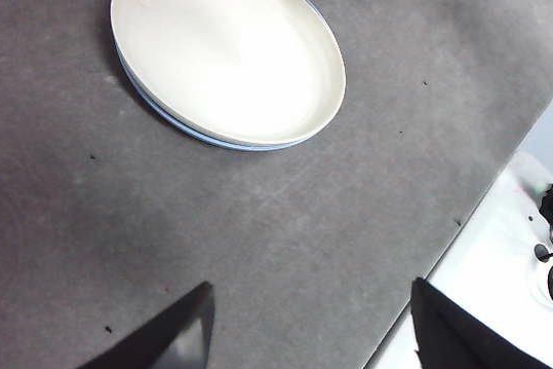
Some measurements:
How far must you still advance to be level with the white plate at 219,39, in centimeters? 33.6 cm.
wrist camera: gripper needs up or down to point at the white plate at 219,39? Up.
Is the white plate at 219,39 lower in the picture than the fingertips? No.
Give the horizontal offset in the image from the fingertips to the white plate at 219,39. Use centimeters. Left: 8.7 cm.
